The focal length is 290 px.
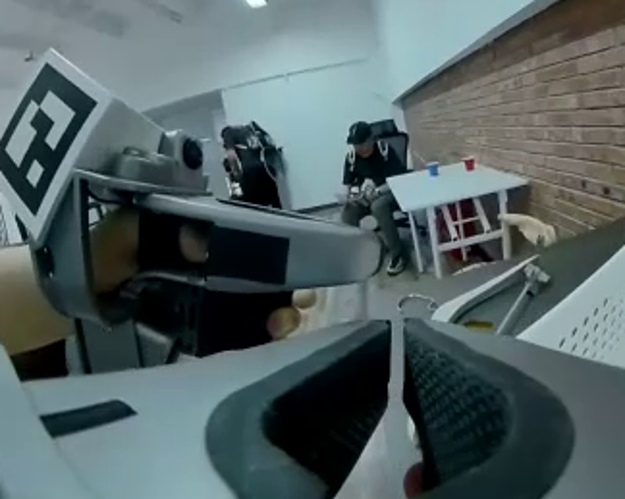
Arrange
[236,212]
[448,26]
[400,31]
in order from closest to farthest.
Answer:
[236,212], [448,26], [400,31]

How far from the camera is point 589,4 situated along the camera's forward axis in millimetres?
382

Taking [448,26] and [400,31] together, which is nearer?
[448,26]

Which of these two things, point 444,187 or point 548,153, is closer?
point 548,153

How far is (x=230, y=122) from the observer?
414.4 cm

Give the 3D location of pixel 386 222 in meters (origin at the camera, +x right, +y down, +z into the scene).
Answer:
(0.569, -0.200, 2.226)

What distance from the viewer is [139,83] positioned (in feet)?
13.145

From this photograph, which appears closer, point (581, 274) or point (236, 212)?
point (236, 212)

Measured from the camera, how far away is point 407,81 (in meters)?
2.361

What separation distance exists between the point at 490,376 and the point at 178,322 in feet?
0.476

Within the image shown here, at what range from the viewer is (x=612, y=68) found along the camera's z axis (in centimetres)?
41.5

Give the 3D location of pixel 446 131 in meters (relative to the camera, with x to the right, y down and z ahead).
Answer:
(1.070, -0.942, 2.058)

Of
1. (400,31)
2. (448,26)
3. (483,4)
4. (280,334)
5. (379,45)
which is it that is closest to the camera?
(280,334)

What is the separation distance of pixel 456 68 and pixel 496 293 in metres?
1.692

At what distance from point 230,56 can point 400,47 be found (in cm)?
266.3

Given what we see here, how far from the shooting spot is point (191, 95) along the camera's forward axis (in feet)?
13.212

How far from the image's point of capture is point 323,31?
3420 millimetres

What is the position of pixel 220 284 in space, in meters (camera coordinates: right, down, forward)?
(-0.037, 0.014, 0.123)

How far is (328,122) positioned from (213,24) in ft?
7.595

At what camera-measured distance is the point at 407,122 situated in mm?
3443

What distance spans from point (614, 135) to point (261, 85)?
14.024 feet

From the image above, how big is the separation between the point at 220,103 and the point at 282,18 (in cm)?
158.5

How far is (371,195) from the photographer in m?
2.249
